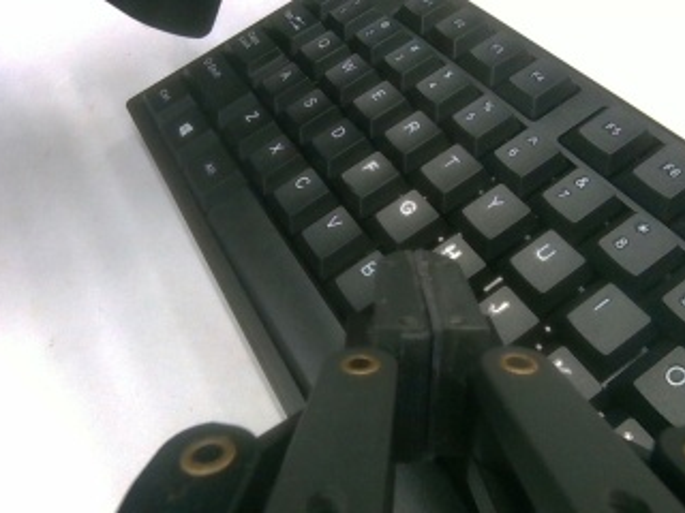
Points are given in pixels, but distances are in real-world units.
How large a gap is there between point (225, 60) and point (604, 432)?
0.179 m

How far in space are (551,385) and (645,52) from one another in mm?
162

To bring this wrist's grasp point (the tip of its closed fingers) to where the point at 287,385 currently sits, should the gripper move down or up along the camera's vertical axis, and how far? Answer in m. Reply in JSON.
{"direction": "down", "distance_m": 0.026}

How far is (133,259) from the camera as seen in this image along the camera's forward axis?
0.553 ft

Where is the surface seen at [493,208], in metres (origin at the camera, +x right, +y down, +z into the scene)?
(0.040, -0.013, 0.121)

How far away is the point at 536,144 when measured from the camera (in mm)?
127

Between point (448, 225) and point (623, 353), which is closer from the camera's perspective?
point (623, 353)

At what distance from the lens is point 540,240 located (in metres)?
0.114

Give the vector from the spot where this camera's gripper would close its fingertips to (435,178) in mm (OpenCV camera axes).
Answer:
(10, -29, 19)

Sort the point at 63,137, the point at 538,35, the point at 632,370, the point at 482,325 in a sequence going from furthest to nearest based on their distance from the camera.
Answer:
the point at 63,137 > the point at 538,35 > the point at 632,370 > the point at 482,325

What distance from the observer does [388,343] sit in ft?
0.235

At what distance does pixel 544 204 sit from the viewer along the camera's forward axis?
0.390 feet

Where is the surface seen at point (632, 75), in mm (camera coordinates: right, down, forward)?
(104, -65, 160)

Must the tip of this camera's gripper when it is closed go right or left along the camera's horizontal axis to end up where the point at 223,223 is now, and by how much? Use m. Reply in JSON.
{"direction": "left", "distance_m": 0.052}

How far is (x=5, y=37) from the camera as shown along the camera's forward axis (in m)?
0.261

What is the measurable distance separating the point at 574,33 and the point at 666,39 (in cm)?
3.2

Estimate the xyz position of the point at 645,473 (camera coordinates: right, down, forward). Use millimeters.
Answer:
(31, 23, 46)

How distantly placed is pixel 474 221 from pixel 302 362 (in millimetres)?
57

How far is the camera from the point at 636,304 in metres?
0.105

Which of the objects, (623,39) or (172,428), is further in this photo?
(623,39)

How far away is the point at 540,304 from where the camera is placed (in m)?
0.108

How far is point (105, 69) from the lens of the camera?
0.228m

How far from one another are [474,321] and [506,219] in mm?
56

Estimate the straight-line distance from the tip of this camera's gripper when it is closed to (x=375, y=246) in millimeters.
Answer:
20

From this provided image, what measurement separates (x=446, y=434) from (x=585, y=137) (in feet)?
0.309

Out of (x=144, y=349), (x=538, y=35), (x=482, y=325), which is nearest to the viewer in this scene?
(x=482, y=325)

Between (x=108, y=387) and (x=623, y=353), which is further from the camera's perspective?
(x=108, y=387)
